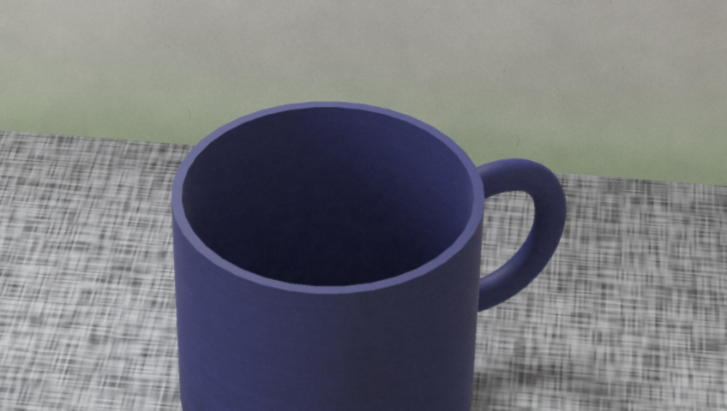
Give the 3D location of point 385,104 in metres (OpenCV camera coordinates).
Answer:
(0.008, -0.037, 0.838)

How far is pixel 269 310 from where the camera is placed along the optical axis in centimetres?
63.3

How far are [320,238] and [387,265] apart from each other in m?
0.023

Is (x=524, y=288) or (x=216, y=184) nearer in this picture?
(x=216, y=184)

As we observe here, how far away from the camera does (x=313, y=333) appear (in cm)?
63.4

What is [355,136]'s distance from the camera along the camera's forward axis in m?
0.700

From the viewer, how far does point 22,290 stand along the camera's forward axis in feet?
2.449

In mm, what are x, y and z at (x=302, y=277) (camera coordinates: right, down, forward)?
(-20, 23, 734)

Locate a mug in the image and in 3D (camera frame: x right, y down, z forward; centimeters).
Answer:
(336, 230), at (-0.9, 0.8, 72.4)

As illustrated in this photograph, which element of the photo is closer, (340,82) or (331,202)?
(331,202)

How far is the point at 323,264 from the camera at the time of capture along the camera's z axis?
0.732 m

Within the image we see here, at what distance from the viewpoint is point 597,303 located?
0.746 metres

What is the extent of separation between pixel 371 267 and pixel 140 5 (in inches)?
6.08

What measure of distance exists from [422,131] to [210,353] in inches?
3.69

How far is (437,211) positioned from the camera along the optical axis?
2.290 ft

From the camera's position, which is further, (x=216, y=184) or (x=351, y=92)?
(x=351, y=92)

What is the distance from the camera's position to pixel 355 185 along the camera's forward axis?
28.00 inches

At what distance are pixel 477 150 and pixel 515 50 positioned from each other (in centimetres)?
4.7
